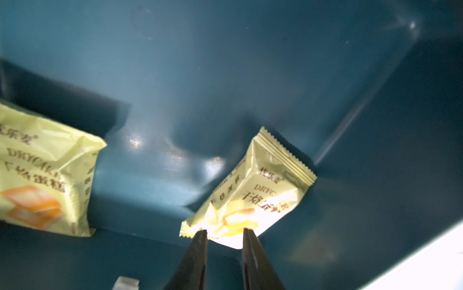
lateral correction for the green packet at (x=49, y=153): 0.084 metres left.
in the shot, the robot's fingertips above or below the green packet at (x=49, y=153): Below.
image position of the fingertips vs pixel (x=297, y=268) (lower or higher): Higher.
